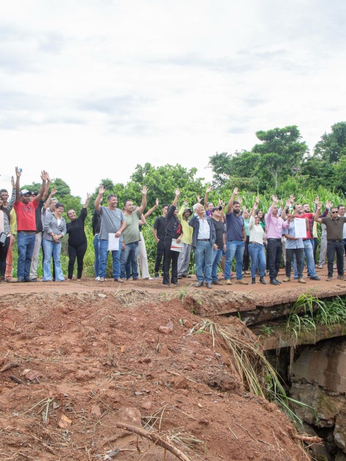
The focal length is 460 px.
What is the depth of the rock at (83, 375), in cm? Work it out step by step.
Edges: (74, 375), (93, 376)
Real size ~ 18.7 cm
Size in pixels = sqrt((93 - 74)**2 + (376 - 375)**2) = 19 px
Depth = focal length * real size / size in pixels = 460 * 18.7 / 19 = 452.7 cm
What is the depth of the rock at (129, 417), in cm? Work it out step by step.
Edges: (118, 416), (141, 416)
Real size ~ 18.5 cm
Size in pixels = 141 - 118 = 23 px
Depth = focal length * real size / size in pixels = 460 * 18.5 / 23 = 370.0 cm
